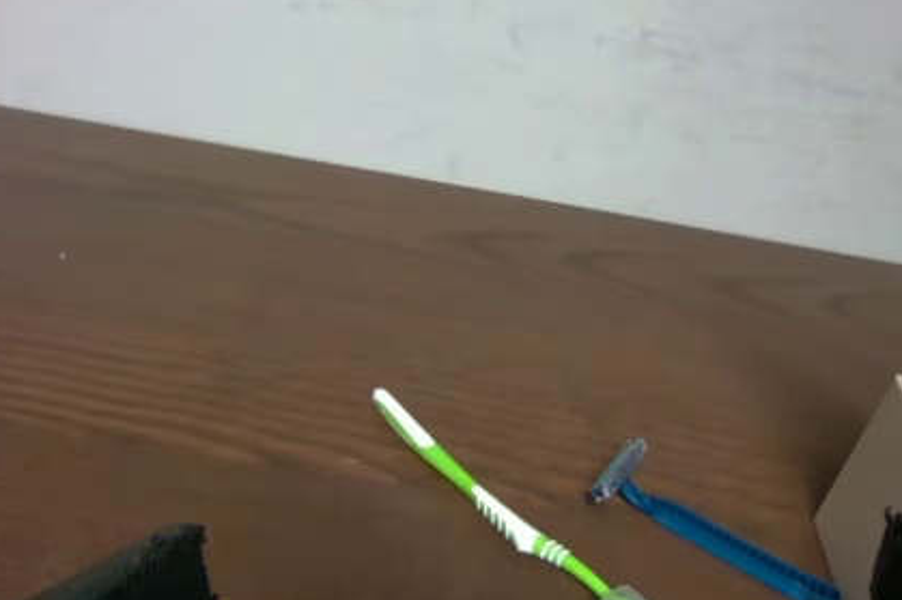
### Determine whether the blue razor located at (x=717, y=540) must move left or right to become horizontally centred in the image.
left

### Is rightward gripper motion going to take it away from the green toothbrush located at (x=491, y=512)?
Yep.

